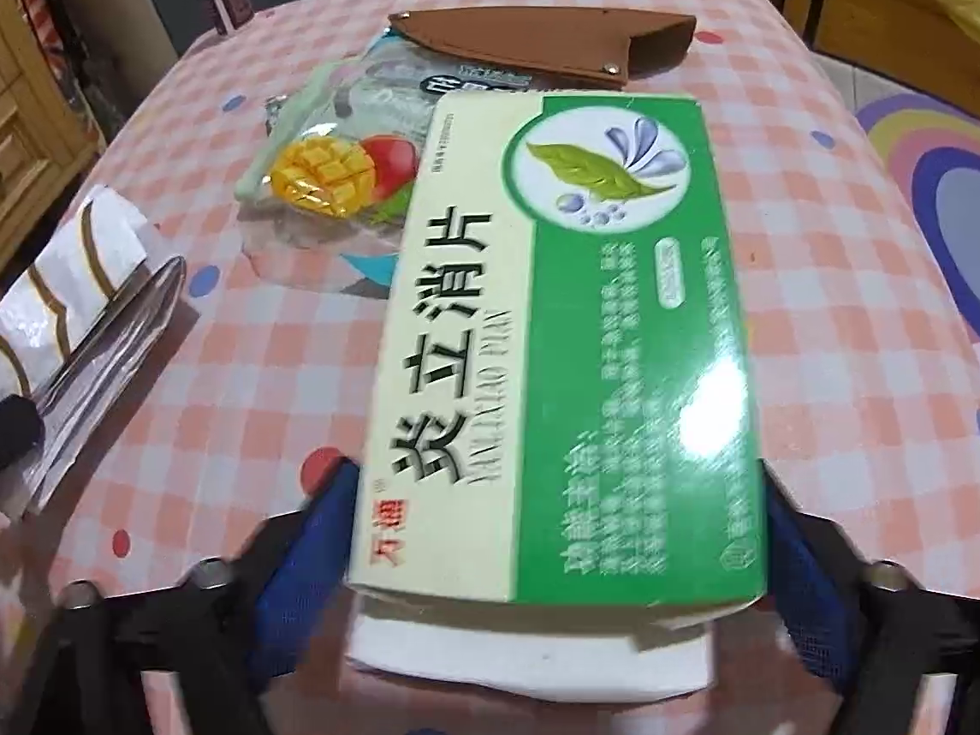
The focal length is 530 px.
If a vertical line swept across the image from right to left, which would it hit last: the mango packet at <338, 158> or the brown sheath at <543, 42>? the mango packet
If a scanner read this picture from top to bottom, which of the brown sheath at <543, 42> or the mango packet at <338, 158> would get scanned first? the brown sheath
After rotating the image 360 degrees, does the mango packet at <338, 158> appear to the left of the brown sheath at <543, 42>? yes
